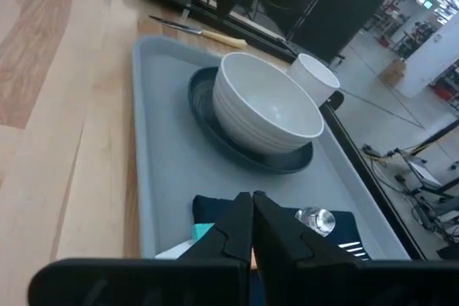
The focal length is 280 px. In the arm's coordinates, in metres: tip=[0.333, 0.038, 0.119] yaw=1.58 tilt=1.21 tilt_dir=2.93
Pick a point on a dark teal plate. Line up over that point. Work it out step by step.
Dark teal plate: pixel (206, 127)
Going straight down, the gripper lands at: (142, 299)
Gap right in the picture ~ 0.027 m
Gap up in the picture ~ 0.179 m
Picture right, in the arm's axes = (cos(yaw), sin(yaw)) = (cos(1.58), sin(1.58)) = (-0.009, 1.000)
Picture up, in the arm's axes = (-sin(yaw), cos(yaw)) = (-1.000, -0.009)
Move = gap right * picture right + gap up * picture up = 0.027 * (-0.009, 1.000) + 0.179 * (-1.000, -0.009) = (-0.179, 0.025) m
Goal = tip + move = (0.333, 0.038) + (-0.179, 0.025) = (0.154, 0.063) m
Length of the move = sqrt((-0.179)**2 + 0.025**2) = 0.181 m
Lined up before the move (within 0.02 m)? 0.181 >= 0.02, so no
